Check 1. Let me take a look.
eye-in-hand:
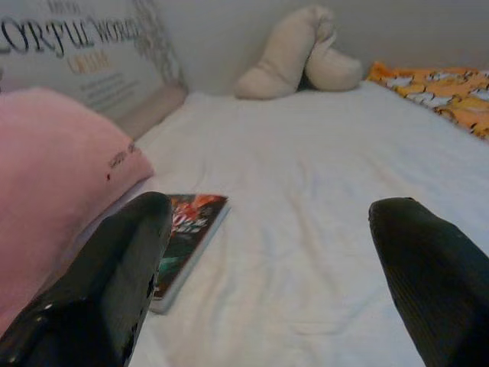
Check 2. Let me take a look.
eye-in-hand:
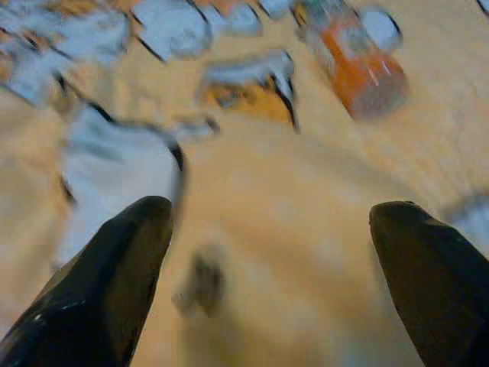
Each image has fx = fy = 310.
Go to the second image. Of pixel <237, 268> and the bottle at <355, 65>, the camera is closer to pixel <237, 268>.
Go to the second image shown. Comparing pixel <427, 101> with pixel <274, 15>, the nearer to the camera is pixel <427, 101>.
